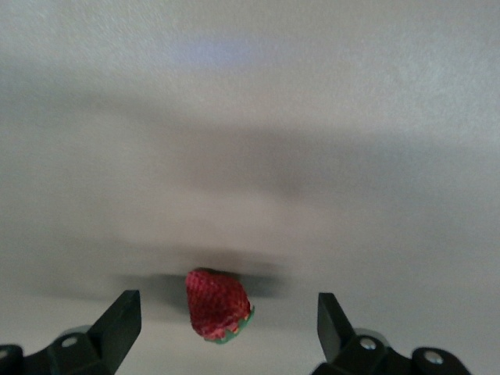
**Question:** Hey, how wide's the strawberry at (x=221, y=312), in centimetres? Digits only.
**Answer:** 3.0

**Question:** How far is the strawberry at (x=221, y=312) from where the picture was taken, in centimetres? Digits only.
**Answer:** 14.6

